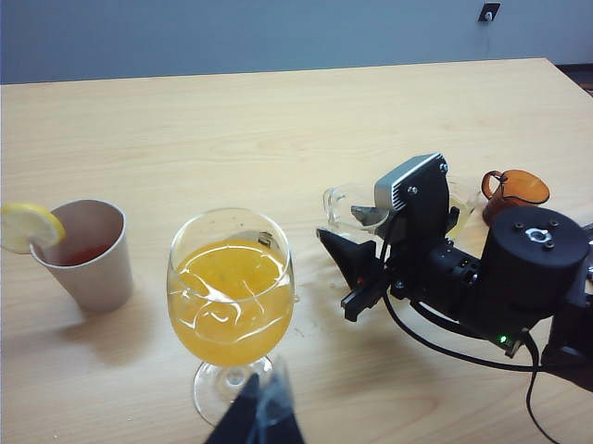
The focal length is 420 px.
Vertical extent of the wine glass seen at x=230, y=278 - 19.7 centimetres
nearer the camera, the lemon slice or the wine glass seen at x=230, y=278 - the wine glass
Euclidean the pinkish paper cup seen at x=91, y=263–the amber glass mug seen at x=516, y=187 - 47.6 centimetres
